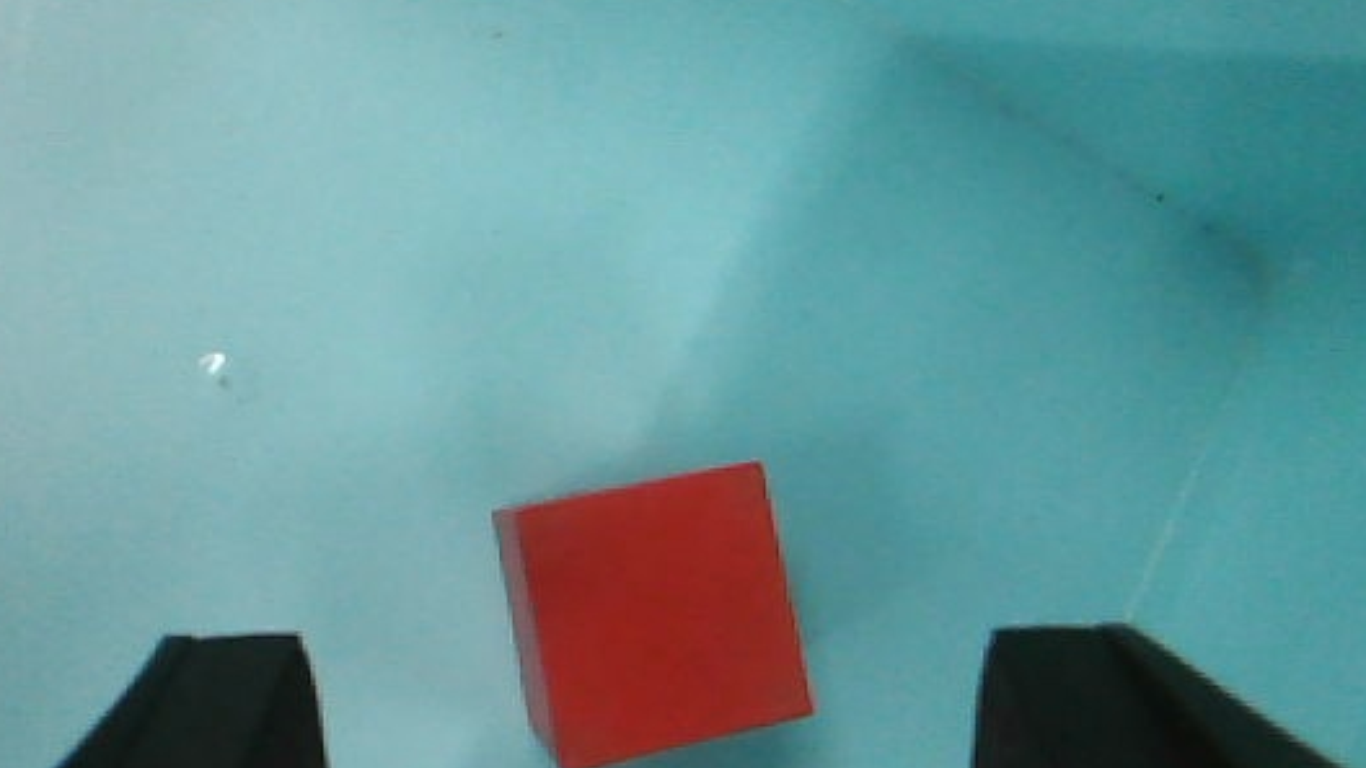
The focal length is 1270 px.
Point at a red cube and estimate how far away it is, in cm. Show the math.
Location: (653, 608)
Edges: (626, 487), (678, 746)
Size in pixels = sqrt((678 - 626)^2 + (746 - 487)^2) = 264 px
Real size: about 3.6 cm
Depth = focal length * real size / size in pixels = 1270 * 3.6 / 264 = 17.3 cm
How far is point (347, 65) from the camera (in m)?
0.212
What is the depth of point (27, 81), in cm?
20.1
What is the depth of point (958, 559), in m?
0.221
